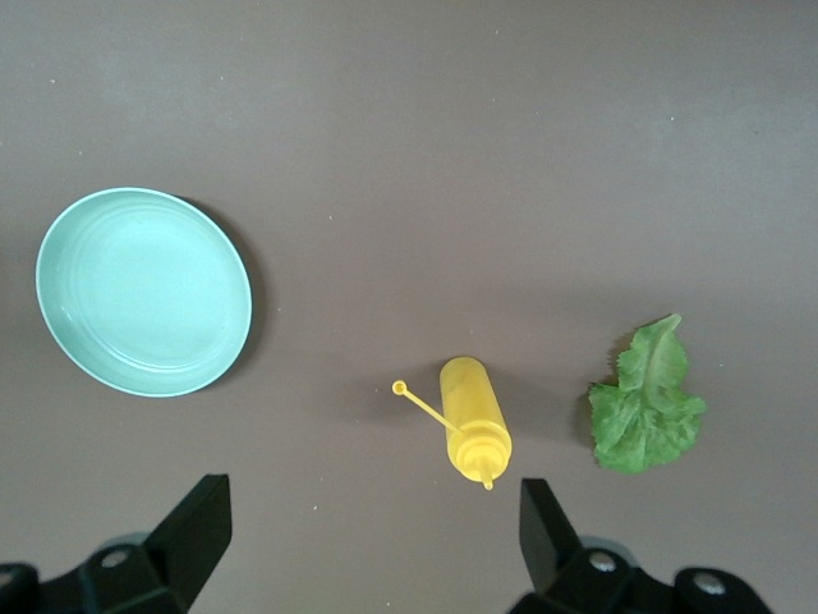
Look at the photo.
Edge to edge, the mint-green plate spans 19.9 centimetres.
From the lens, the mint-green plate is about 47.4 centimetres away.
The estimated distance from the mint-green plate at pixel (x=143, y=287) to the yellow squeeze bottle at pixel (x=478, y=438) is 34.8 centimetres.
